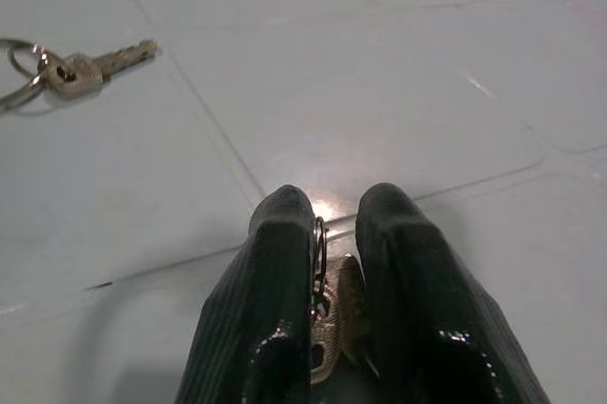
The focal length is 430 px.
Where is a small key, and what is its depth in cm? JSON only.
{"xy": [83, 77], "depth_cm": 15.4}
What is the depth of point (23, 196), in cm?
12.6
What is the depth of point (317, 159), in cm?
14.9
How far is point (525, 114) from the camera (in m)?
0.177
